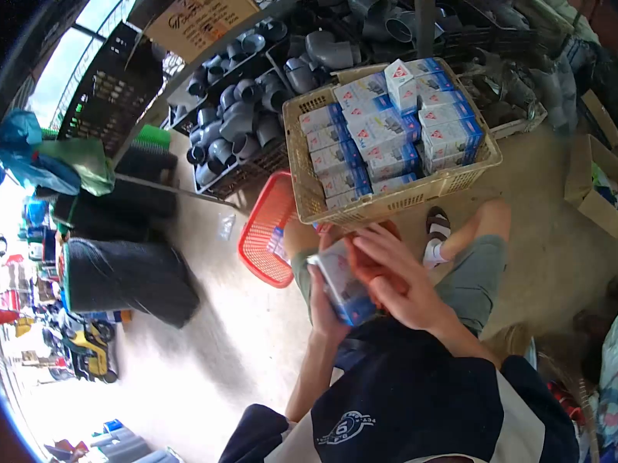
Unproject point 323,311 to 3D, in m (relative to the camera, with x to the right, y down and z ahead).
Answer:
(0.021, 0.121, 0.345)

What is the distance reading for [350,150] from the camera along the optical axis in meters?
0.62

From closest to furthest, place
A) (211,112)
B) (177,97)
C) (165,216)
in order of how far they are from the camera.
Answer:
(177,97) → (211,112) → (165,216)

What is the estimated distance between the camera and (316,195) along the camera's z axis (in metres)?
0.64

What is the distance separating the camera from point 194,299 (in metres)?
1.42

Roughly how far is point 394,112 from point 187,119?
1264mm

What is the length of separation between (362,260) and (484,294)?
1.225 feet

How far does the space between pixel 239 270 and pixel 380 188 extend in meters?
0.96

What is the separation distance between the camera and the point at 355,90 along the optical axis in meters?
0.54

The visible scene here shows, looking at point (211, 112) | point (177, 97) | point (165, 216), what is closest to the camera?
point (177, 97)

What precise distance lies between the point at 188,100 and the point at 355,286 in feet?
2.38

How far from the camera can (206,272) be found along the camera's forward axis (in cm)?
139.0

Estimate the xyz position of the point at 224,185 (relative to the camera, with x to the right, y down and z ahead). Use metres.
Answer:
(-0.434, -0.234, 1.141)

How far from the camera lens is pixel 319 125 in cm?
63.5

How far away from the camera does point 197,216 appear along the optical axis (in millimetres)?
1439

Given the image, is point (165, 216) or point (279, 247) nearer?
point (279, 247)

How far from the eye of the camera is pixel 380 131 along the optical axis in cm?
50.6

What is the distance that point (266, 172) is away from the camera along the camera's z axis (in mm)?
1061

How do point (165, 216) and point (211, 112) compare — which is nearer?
point (211, 112)

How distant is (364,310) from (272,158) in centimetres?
81.9

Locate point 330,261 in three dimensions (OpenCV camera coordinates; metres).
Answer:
(0.031, 0.043, 0.339)

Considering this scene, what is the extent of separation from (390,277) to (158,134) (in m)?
1.84
